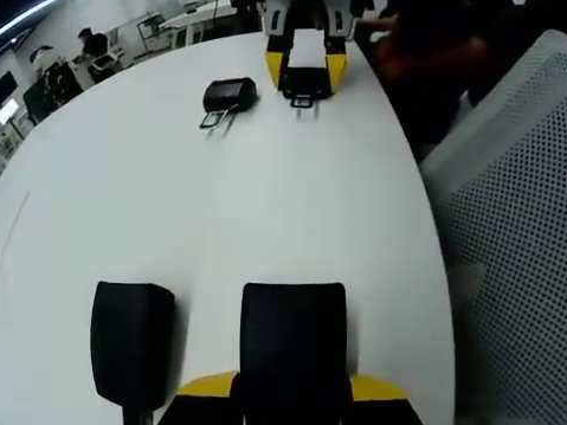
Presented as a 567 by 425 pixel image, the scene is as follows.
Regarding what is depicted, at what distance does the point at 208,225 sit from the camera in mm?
176

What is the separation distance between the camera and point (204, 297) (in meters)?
0.146

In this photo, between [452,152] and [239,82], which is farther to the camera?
[239,82]

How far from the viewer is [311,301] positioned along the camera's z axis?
0.101 meters

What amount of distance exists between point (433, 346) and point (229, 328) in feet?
0.411

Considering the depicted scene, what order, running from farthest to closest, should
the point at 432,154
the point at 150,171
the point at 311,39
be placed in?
the point at 311,39 → the point at 150,171 → the point at 432,154

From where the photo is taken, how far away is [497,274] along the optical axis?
0.116 meters

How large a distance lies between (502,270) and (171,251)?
0.230 meters

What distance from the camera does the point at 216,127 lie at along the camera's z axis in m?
0.240

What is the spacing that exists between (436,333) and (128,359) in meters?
0.182

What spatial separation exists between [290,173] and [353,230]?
6.8 cm

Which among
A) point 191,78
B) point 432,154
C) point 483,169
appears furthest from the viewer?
point 191,78

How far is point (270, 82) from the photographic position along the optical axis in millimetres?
294

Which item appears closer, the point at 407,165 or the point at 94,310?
the point at 94,310

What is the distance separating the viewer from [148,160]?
0.233m

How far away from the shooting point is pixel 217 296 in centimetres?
14.6

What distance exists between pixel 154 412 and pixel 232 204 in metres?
0.158

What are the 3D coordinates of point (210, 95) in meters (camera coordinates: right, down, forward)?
(-0.078, -0.129, 0.241)

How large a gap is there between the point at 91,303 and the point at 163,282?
77 mm

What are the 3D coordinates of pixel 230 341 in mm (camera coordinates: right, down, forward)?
(-32, 74, 129)

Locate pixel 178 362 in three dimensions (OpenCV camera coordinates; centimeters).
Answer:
(-6.6, 8.9, 12.3)

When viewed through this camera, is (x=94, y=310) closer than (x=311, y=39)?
Yes

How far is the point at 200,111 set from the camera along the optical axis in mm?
271
